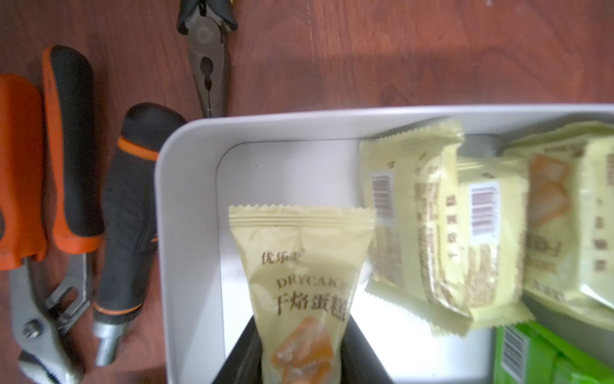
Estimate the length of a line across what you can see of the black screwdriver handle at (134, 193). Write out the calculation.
Real size ≈ 12.2 cm
Endpoints: (105, 322), (156, 104)
Size in the image = √((156 - 105)² + (322 - 104)²) = 224 px
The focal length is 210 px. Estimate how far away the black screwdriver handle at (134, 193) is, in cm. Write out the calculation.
Depth = focal length · real size / size in the image = 210 · 12.2 / 224 = 11.4 cm
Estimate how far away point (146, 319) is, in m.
0.149
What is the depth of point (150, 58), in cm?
13.5
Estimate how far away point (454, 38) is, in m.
0.129
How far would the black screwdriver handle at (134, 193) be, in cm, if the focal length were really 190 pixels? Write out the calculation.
Depth = focal length · real size / size in the image = 190 · 12.2 / 224 = 10.3 cm
